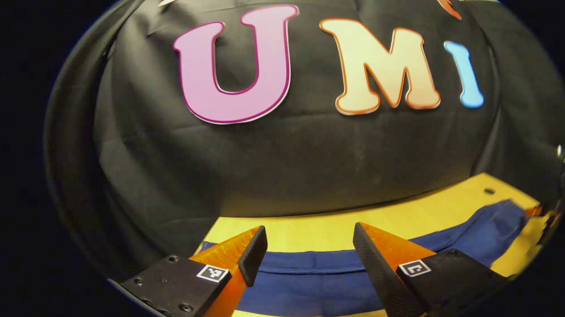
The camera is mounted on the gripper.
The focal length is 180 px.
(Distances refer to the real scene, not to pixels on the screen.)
**What's the length of the vector from pixel (235, 165) to pixel (331, 77)? Reply in plain English.**
The segment joining pixel (235, 165) and pixel (331, 77) has a length of 30.7 cm.

**What's the length of the vector from pixel (403, 56) to pixel (363, 201)? Reply in plain English.**
The segment joining pixel (403, 56) and pixel (363, 201) has a length of 46.2 cm.

**What's the length of the vector from pixel (324, 248) to pixel (430, 190)? Reply in plain English.**
The segment joining pixel (324, 248) and pixel (430, 190) has a length of 44.2 cm.

**Is pixel (403, 56) more distant from the camera than 20 cm?**
Yep

**Less than 92 cm between the lens and pixel (324, 248)?**
Yep

**Depth ordering question: pixel (363, 201) in front of pixel (331, 77) relative to the camera?**
Nope

**distance camera pixel (430, 190)
Reply in plain English.**
In camera coordinates, pixel (430, 190) has a depth of 46.6 cm.

**please estimate depth for pixel (453, 109)
Reply in plain English.**
The distance from the camera to pixel (453, 109) comes out to 32.9 cm.

